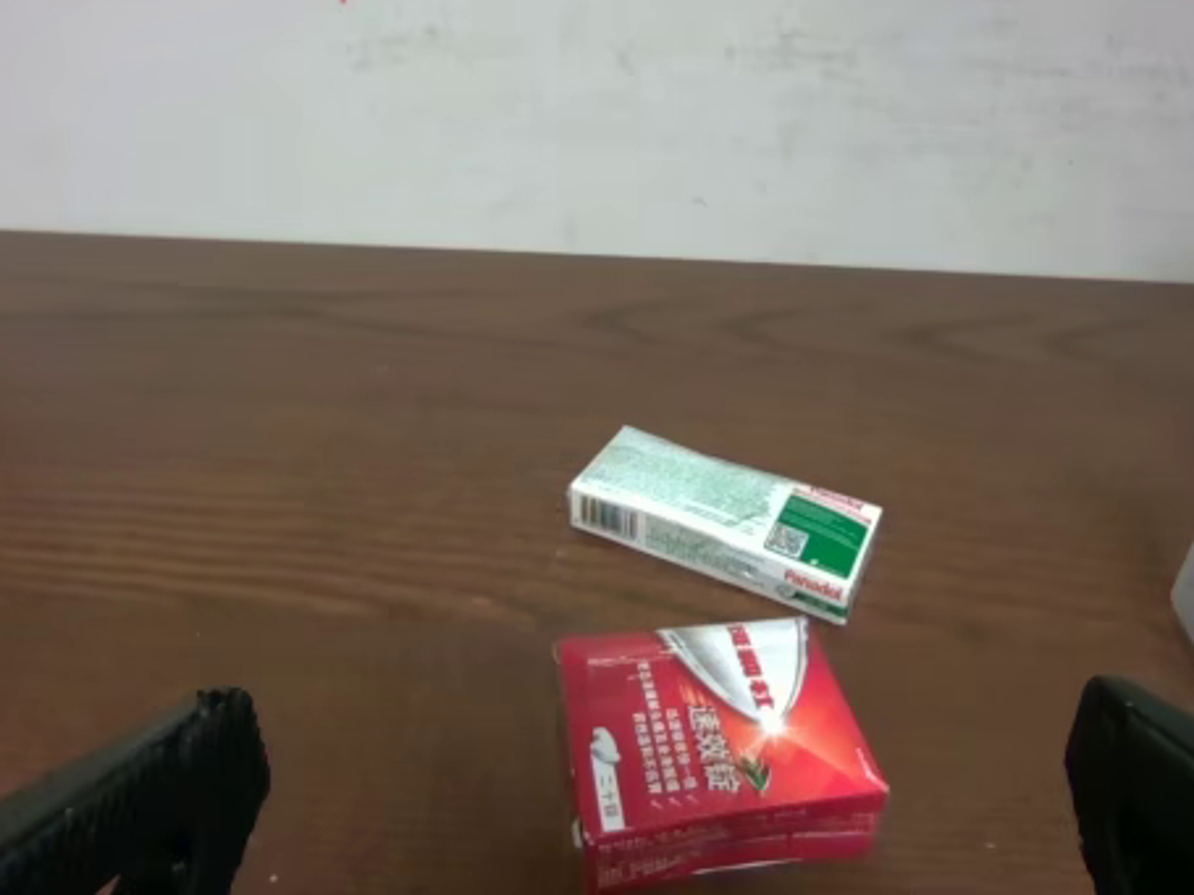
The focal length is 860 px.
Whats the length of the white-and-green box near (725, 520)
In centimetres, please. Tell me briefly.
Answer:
11.7cm or so.
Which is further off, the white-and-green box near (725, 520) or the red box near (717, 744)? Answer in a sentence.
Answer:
It would be the white-and-green box.
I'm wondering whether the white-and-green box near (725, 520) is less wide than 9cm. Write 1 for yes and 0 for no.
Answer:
1
